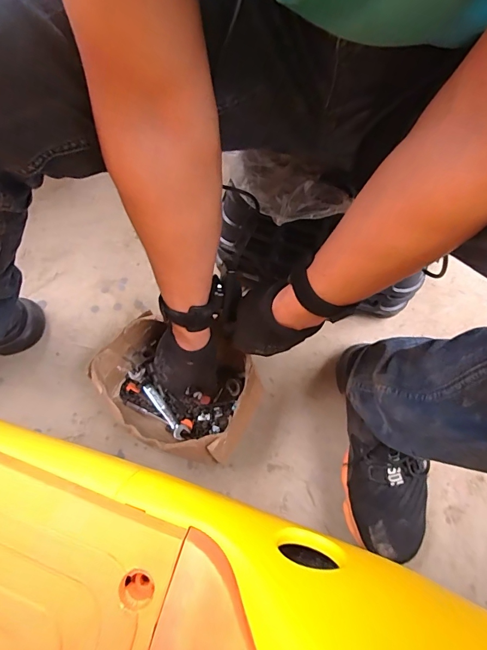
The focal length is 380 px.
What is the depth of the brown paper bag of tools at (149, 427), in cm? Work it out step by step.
Edges: (94, 356), (247, 426)
True size ≈ 22.9 cm
Apparent size = √((247 - 94)² + (426 - 356)²) = 168 px
Depth = focal length · true size / apparent size = 380 · 22.9 / 168 = 51.8 cm
